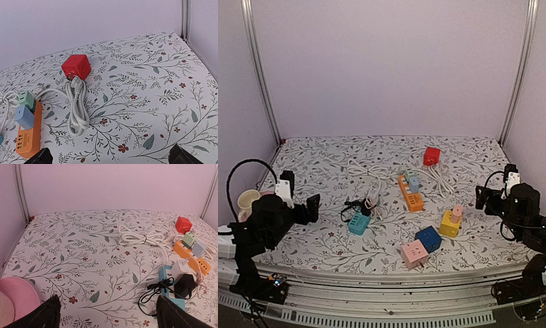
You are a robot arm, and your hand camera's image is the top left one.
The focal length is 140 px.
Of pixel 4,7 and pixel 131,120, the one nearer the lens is pixel 131,120.
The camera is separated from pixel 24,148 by 9.4 inches.
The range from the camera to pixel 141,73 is 15.0 inches.
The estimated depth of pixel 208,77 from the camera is 12.3 inches.
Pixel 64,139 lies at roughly 10.9 inches from the camera.
